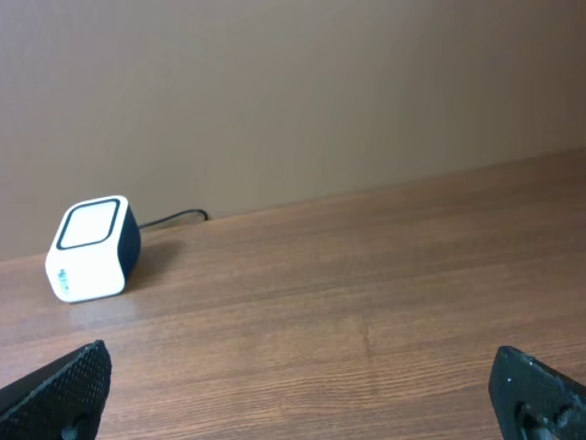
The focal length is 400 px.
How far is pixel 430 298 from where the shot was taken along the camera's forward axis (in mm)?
380

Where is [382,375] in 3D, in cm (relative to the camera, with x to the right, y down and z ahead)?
(7.1, 12.3, 31.0)

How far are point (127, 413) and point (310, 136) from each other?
426mm

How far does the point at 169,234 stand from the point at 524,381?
0.598m

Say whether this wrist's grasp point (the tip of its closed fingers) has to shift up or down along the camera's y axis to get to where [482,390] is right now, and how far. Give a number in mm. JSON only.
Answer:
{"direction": "down", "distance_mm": 88}

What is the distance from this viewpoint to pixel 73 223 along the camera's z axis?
1.702ft

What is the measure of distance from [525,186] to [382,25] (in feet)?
0.985

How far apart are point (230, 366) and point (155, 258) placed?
261 mm

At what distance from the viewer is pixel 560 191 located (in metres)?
0.520

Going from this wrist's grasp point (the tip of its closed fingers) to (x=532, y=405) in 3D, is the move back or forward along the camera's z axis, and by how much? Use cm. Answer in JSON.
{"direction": "back", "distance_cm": 1.7}

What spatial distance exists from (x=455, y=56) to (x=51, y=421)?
622 millimetres

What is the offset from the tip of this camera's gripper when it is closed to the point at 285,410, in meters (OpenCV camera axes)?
(-0.007, 0.109, 0.205)

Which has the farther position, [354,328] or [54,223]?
[54,223]

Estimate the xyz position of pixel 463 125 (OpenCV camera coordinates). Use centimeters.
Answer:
(26.4, -14.6, 60.5)

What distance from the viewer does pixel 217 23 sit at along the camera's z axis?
523 mm

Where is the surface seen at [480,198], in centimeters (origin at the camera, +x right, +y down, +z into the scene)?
(26.0, -3.0, 54.3)

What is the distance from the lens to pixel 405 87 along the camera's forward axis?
574 millimetres

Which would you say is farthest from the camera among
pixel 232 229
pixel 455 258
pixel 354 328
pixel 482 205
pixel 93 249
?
pixel 232 229

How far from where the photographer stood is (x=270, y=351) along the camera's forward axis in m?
0.359

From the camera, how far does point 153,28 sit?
1.707 ft

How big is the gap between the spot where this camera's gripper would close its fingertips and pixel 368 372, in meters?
0.246

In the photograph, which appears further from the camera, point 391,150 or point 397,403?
point 391,150

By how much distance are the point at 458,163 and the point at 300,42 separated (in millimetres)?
311

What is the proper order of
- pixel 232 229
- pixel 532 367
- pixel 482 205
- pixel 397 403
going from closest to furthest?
pixel 532 367 < pixel 397 403 < pixel 482 205 < pixel 232 229

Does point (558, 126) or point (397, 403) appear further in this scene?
point (558, 126)

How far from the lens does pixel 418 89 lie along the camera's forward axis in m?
0.577

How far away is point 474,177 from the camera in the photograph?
0.603 metres
